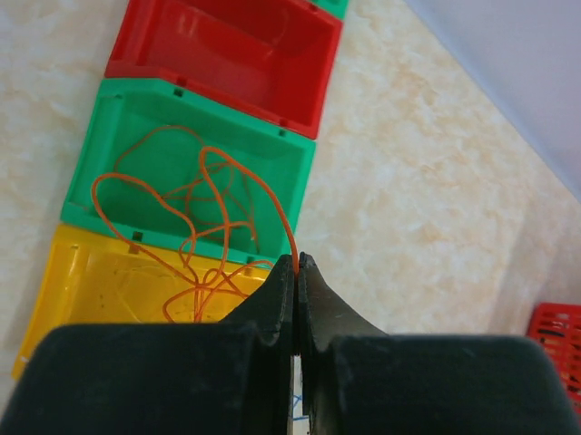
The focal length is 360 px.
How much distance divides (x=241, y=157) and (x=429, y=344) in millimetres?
350

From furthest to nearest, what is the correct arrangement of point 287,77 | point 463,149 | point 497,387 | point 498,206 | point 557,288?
point 557,288 → point 498,206 → point 463,149 → point 287,77 → point 497,387

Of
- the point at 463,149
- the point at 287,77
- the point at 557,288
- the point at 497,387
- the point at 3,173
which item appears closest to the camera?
the point at 497,387

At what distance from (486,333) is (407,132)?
0.477 meters

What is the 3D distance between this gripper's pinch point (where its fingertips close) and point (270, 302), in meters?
0.058

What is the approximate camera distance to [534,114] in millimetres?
562

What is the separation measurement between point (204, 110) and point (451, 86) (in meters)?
0.395

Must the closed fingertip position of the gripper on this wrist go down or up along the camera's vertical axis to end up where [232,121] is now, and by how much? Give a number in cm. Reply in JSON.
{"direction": "up", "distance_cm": 9.7}

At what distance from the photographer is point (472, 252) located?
53.1 centimetres

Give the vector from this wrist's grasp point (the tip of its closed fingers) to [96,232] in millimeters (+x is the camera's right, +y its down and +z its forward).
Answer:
(-144, -9, 104)

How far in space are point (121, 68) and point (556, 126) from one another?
625 mm

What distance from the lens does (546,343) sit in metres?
0.552

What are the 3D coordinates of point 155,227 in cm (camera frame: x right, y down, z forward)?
(-13.1, 0.8, 33.1)

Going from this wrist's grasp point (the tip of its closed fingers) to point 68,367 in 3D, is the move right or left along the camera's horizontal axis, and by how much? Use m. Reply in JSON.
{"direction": "left", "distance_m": 0.021}

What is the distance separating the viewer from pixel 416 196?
480 mm

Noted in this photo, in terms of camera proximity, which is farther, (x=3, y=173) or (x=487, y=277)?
(x=487, y=277)

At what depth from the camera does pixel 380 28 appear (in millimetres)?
455

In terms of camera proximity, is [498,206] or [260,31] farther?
[498,206]

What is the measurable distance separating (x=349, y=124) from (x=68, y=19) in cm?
29.7

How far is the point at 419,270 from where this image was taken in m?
0.483

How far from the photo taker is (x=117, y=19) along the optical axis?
0.320 meters

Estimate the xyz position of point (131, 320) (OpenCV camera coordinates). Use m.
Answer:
(-0.149, 0.093, 0.320)

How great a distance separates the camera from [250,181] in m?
0.371

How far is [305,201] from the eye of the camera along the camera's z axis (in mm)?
405

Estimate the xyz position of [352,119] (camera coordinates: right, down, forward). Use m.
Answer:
(0.070, -0.121, 0.434)

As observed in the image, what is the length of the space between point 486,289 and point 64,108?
1.927ft

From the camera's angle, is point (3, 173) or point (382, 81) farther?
point (382, 81)
